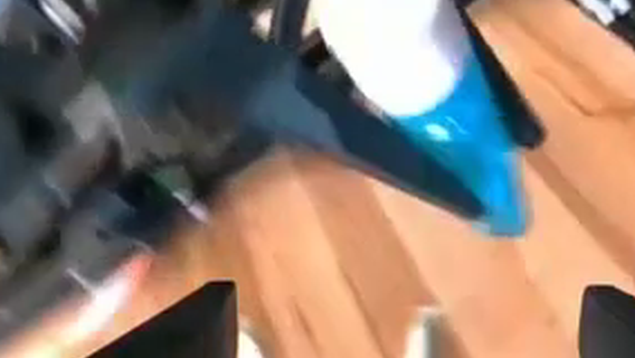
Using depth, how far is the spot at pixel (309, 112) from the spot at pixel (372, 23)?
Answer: roughly 0.04 metres
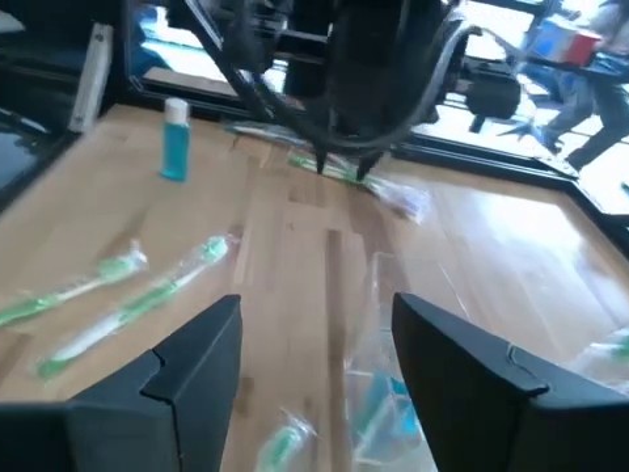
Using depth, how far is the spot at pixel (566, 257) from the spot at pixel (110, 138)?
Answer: roughly 0.60 metres
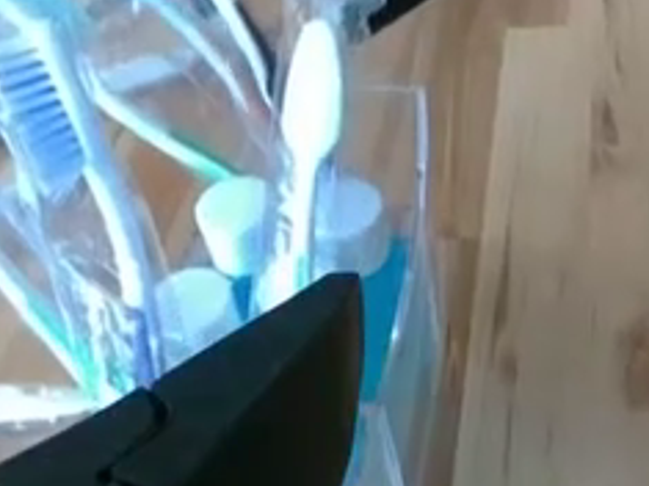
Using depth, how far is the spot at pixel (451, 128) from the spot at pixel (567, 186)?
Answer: roughly 0.06 metres
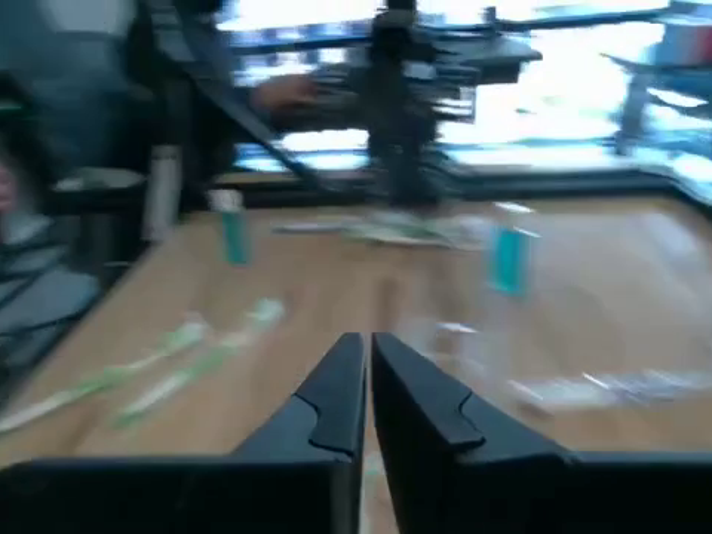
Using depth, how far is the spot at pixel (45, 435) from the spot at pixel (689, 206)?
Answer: roughly 0.76 metres
